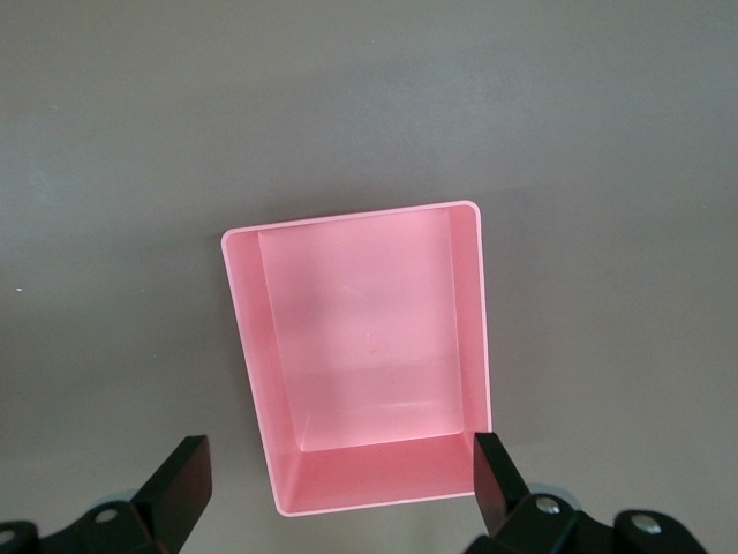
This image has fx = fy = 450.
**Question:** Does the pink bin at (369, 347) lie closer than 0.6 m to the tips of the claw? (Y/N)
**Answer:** Y.

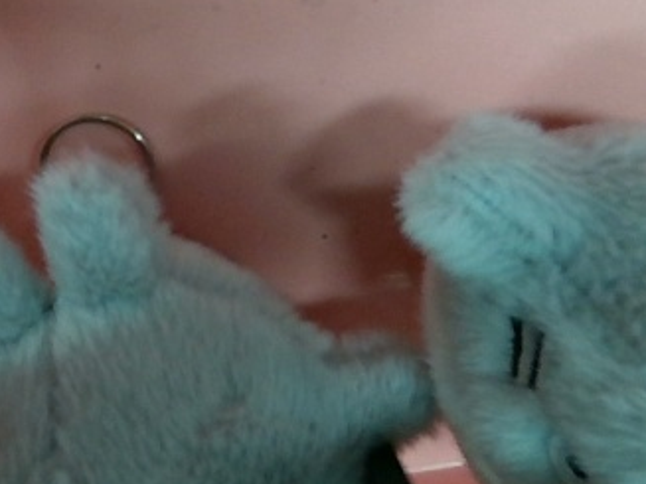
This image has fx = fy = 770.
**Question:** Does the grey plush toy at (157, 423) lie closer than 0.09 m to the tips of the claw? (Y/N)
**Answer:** Y.

